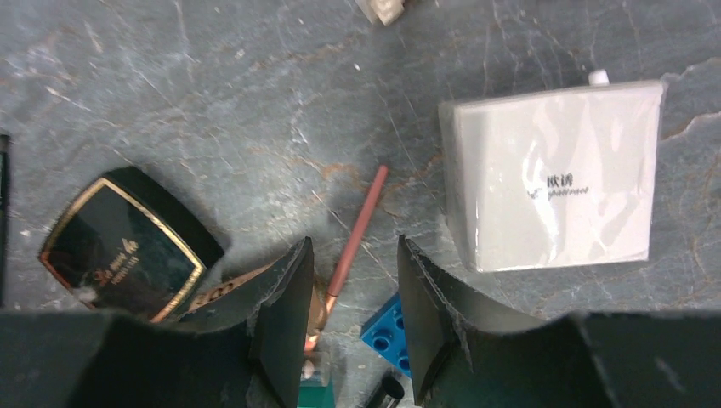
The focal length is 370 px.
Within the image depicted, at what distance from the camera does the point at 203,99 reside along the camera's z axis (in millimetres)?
162

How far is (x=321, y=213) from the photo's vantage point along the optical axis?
6.77 inches

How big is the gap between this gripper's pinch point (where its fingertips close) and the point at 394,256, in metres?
0.032

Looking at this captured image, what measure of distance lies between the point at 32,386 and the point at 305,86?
0.467ft

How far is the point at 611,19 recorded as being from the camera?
0.139 m

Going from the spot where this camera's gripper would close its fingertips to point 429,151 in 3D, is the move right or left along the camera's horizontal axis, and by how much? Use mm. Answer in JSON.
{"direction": "right", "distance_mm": 32}

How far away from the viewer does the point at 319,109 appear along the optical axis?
0.521 feet

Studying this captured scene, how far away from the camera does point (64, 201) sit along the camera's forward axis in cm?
18.4

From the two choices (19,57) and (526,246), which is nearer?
(526,246)

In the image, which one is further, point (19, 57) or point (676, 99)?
point (19, 57)

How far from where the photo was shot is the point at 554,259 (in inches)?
4.66

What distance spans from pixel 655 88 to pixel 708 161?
3.06 inches

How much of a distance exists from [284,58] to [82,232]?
12.1cm

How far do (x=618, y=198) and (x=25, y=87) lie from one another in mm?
246

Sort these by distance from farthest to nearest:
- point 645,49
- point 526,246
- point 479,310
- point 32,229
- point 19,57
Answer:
1. point 32,229
2. point 19,57
3. point 645,49
4. point 526,246
5. point 479,310

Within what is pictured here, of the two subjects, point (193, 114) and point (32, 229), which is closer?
point (193, 114)

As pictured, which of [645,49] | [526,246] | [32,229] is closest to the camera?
[526,246]

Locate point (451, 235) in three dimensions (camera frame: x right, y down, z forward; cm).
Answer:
(4.2, 1.4, 16.6)

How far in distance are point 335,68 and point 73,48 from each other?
0.118 m

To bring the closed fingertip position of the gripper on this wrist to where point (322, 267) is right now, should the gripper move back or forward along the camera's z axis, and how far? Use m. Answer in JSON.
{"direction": "forward", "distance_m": 0.030}

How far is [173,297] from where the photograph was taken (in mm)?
171

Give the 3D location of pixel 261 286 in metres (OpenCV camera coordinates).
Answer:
(-0.025, 0.021, 0.094)

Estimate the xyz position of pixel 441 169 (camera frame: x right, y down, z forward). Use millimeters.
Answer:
(36, -16, 161)

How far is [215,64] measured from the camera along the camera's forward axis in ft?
0.518

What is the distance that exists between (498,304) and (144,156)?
0.166m

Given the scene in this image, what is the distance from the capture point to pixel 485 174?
11.3 centimetres

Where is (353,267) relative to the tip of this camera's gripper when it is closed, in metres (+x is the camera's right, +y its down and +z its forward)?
(-0.001, 0.013, 0.028)
